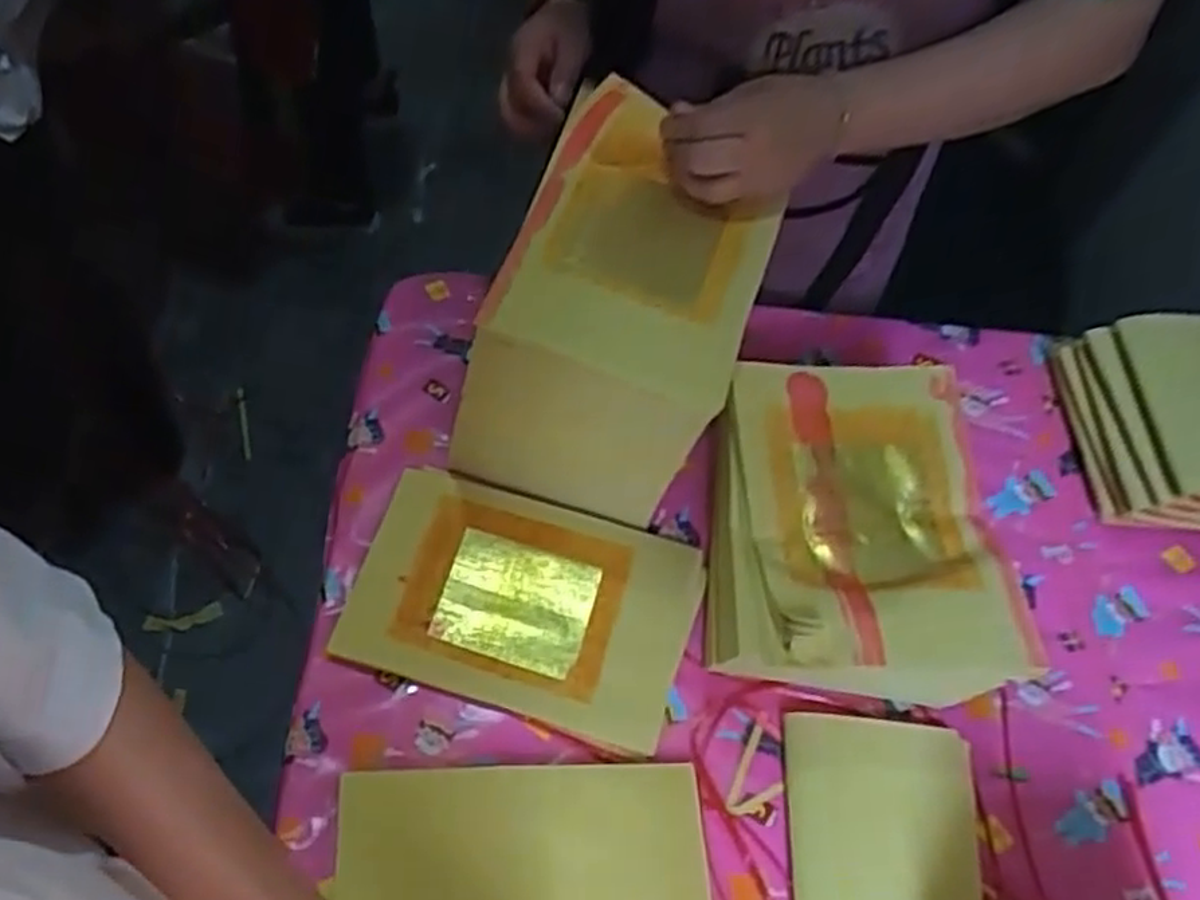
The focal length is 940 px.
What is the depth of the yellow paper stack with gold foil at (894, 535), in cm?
64.5
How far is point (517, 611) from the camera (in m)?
0.668
